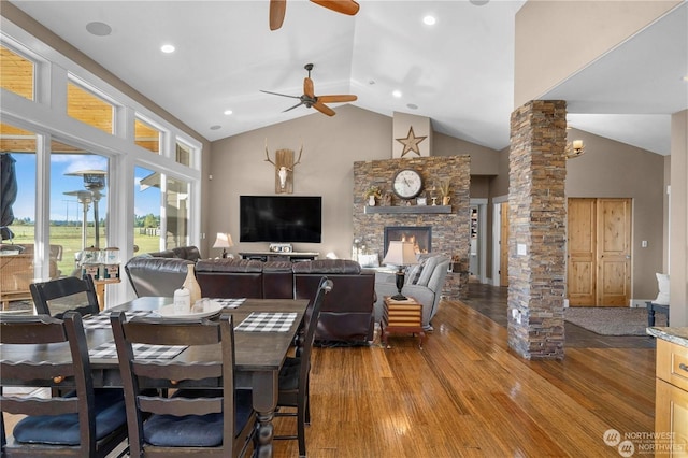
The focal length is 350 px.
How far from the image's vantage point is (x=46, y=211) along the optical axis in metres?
3.54

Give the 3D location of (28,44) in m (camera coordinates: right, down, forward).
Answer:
(-2.93, -1.71, 3.28)

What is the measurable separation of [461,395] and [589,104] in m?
3.30

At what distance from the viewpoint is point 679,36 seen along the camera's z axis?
2.44 m

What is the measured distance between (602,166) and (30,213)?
8.25 metres

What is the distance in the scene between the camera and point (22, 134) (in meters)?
3.32

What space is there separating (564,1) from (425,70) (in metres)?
2.44

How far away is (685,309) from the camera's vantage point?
3.51 metres

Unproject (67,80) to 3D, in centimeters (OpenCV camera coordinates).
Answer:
(-298, -160, 380)

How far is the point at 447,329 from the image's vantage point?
481cm

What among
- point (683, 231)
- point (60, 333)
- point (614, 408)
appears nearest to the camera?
point (60, 333)

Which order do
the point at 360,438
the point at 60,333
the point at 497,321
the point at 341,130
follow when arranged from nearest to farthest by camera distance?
the point at 60,333, the point at 360,438, the point at 497,321, the point at 341,130

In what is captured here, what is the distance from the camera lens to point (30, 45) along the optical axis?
3309 mm

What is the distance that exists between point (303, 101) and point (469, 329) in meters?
4.08

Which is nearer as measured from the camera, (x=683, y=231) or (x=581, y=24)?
(x=581, y=24)

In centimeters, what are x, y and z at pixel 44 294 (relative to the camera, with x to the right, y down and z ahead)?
(-162, 35, 191)

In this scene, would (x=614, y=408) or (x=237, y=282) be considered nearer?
(x=614, y=408)

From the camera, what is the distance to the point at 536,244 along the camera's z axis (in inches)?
145

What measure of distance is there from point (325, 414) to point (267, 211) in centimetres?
608

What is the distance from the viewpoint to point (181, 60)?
4746mm

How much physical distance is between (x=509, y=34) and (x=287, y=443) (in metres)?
4.71

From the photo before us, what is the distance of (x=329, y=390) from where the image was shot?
9.56ft
